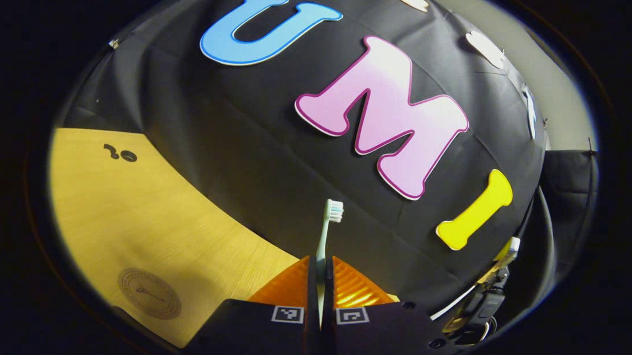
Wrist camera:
Depth-wise, of pixel <243, 174> and pixel <447, 289>, the nearer is pixel <243, 174>.
Out of pixel <226, 285> and pixel <270, 228>, closest to the camera is pixel <226, 285>.
Pixel <385, 254> sits 435 mm from the camera.
Looking through the camera, pixel <349, 40> is about 303 mm away.
The distance between the lens and pixel <294, 57> is 317 mm.
